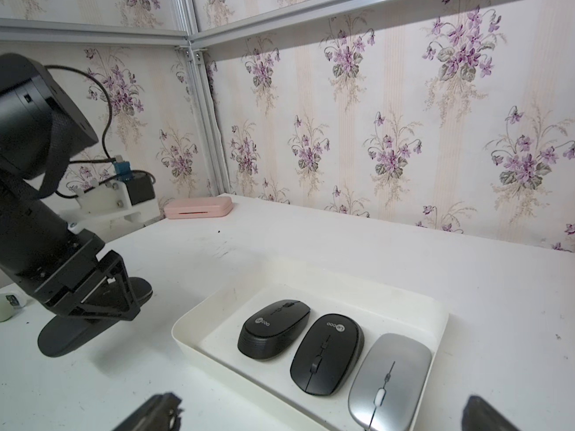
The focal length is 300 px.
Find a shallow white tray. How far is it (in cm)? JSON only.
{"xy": [387, 308], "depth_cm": 37.6}
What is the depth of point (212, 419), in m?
0.28
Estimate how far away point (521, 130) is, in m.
0.47
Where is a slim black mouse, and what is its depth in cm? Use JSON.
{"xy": [328, 352], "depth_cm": 30.7}
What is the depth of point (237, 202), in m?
0.83
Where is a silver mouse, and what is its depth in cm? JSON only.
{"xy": [387, 385], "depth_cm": 27.1}
